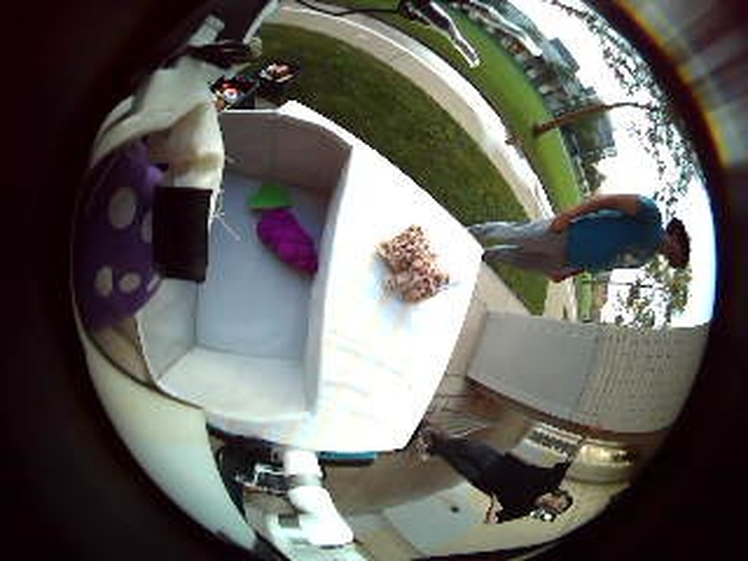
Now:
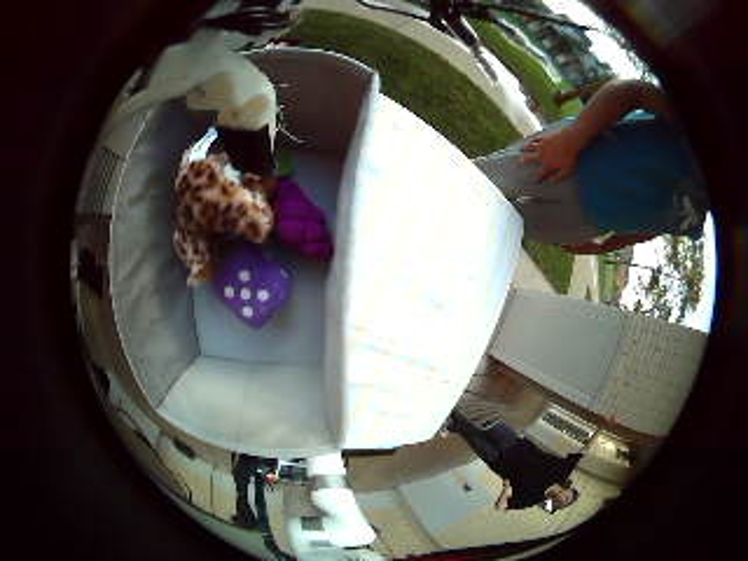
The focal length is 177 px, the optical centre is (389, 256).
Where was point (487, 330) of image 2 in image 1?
[450, 339]
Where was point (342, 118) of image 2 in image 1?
[329, 172]
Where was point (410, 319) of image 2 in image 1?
[376, 327]
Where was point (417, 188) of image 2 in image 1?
[384, 222]
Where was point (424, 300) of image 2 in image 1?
[388, 312]
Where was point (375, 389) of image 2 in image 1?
[347, 388]
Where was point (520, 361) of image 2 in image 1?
[496, 380]
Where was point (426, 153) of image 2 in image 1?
[394, 193]
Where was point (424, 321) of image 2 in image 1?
[389, 330]
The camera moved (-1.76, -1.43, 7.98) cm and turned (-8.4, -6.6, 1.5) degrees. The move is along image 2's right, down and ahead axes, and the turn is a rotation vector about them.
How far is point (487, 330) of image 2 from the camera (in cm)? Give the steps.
Same point in image 1: (450, 339)
Lens distortion: too large to triangulate
Depth ≈ 39.5 cm
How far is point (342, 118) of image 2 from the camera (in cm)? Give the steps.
Same point in image 1: (329, 172)
Lens distortion: too large to triangulate
Depth ≈ 15.2 cm
